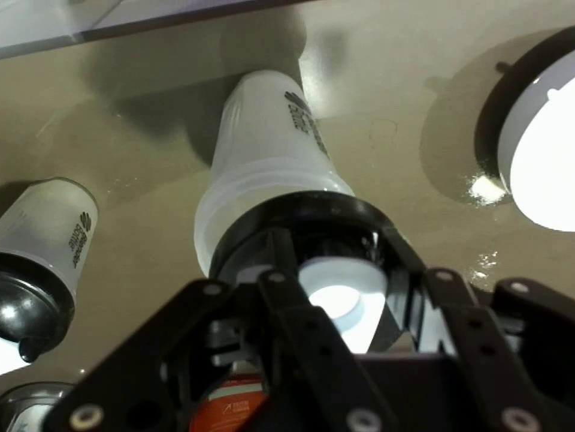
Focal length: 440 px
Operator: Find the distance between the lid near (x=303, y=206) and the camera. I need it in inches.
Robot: 6.6 inches
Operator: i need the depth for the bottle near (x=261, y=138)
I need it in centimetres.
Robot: 25.5 centimetres
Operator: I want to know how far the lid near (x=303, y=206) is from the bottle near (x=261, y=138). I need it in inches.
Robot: 3.9 inches
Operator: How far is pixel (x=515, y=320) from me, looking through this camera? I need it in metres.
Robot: 0.121 metres
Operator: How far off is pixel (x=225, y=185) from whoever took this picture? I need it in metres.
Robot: 0.229 metres
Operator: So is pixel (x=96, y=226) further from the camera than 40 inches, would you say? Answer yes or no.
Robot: no
